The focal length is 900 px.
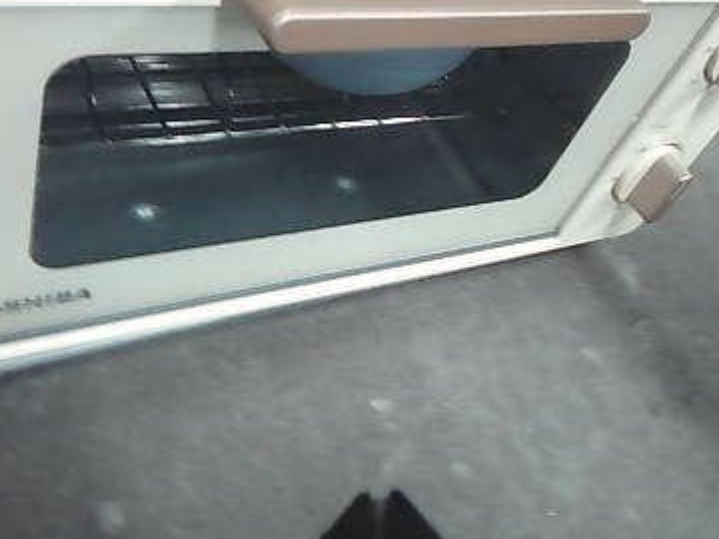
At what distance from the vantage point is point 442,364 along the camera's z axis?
0.43m

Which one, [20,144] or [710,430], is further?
[710,430]

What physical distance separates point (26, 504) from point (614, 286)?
32.9cm

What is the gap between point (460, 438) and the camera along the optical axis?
402 millimetres

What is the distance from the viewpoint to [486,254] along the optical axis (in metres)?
0.44

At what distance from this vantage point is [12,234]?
27.9 cm

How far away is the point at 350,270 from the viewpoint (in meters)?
0.39

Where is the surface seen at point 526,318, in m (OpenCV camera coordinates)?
(0.087, 0.025, 0.467)

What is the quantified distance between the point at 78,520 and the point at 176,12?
0.605ft

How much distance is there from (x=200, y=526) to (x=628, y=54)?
244 mm

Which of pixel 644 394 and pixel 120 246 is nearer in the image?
pixel 120 246

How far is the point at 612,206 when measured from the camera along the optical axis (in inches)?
17.99

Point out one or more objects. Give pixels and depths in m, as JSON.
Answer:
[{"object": "bowl", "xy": [380, 72], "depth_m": 0.295}, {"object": "beige handle", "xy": [440, 4], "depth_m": 0.246}]

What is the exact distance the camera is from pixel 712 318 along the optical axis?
517 mm

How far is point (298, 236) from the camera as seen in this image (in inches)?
13.94

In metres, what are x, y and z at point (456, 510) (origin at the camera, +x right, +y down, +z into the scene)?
(0.041, 0.101, 0.376)

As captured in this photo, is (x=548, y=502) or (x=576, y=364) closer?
(x=548, y=502)

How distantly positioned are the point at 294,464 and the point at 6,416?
110mm
